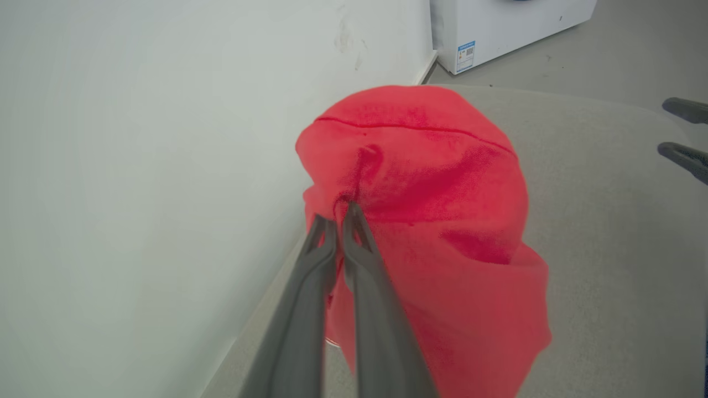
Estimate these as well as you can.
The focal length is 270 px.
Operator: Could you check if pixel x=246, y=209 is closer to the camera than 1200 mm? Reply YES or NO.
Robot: YES
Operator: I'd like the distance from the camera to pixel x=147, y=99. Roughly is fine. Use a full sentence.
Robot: Pixel x=147, y=99 has a depth from the camera of 14 in.
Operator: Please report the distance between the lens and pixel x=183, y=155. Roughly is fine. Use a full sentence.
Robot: The distance from the camera to pixel x=183, y=155 is 16 in.
